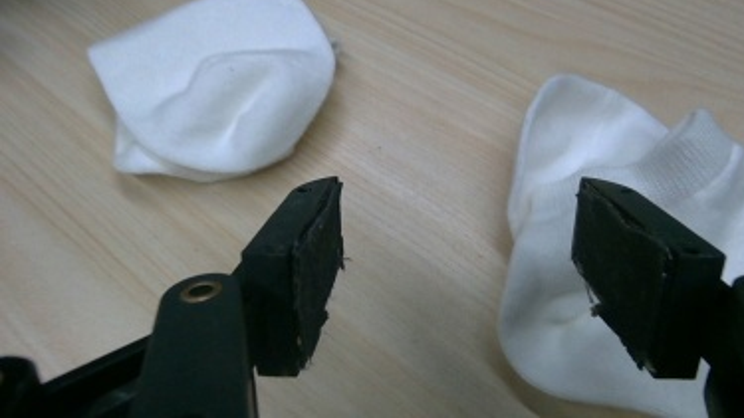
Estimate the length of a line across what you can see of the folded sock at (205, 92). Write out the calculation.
True size: about 8.1 cm
Edges: (118, 125), (330, 46)
Size in pixels = sqrt((330 - 118)^2 + (125 - 46)^2) = 226 px
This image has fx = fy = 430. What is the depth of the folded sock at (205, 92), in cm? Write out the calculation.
Depth = focal length * true size / size in pixels = 430 * 8.1 / 226 = 15.4 cm
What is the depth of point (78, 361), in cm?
12.2
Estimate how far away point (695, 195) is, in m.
0.123
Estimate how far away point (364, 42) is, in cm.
19.4
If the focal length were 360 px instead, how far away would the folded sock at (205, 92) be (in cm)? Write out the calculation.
Depth = focal length * true size / size in pixels = 360 * 8.1 / 226 = 12.9 cm
